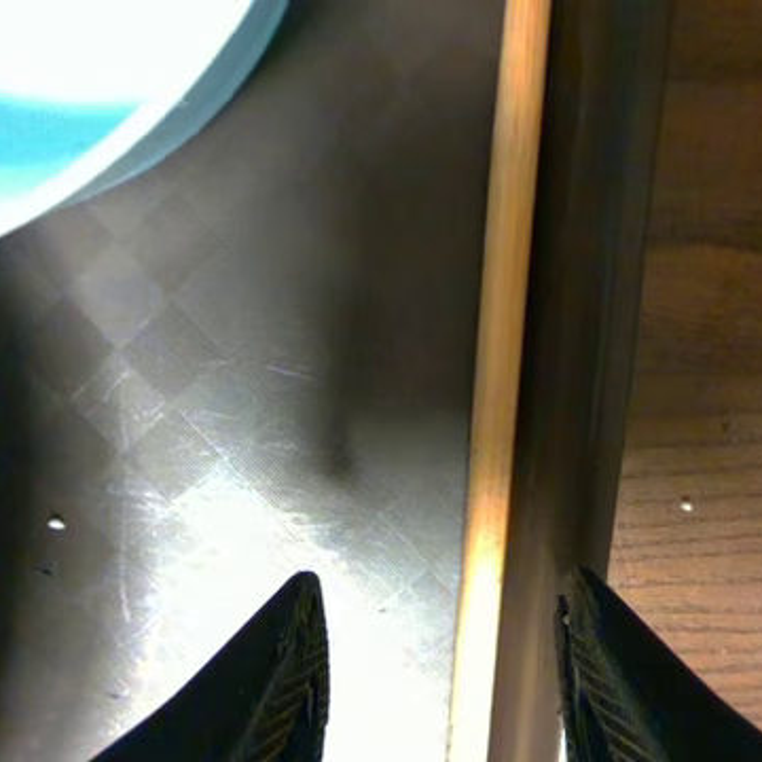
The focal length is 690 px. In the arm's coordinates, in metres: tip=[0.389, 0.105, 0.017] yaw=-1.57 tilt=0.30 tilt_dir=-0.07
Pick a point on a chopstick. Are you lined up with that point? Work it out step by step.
Chopstick: pixel (490, 318)
Where the gripper would land: (426, 557)
Offset right in the image: about 0.009 m
Offset up in the image: about 0.043 m
Image right, in the arm's axes = (cos(yaw), sin(yaw)) = (cos(-1.57), sin(-1.57)) = (0.001, -1.000)
Image up, in the arm's axes = (-sin(yaw), cos(yaw)) = (1.000, 0.001)
Move = offset right * image right + offset up * image up = 0.009 * (0.001, -1.000) + 0.043 * (1.000, 0.001) = (0.043, -0.009) m
New position = tip + move = (0.389, 0.105) + (0.043, -0.009) = (0.432, 0.096) m
Distance to move = sqrt(0.043^2 + (-0.009)^2) = 0.044 m
Lined up (within 0.02 m)? 0.044 >= 0.02, so no
